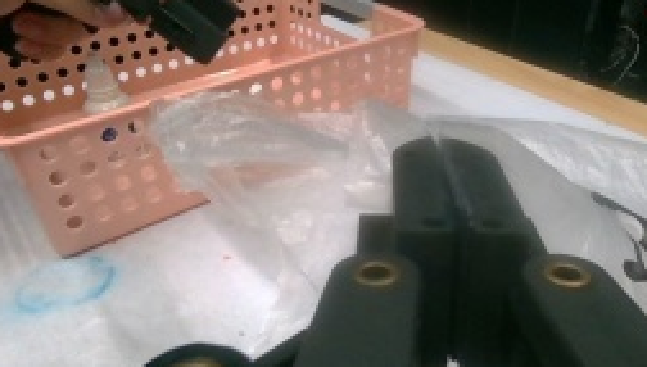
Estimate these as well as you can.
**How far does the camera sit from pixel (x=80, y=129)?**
30.3 cm

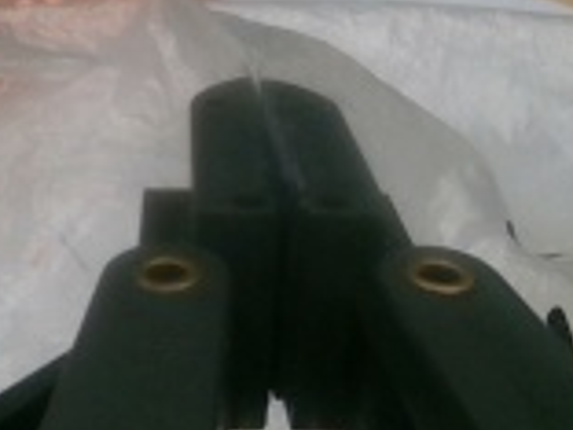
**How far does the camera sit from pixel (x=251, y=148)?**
9.4 cm

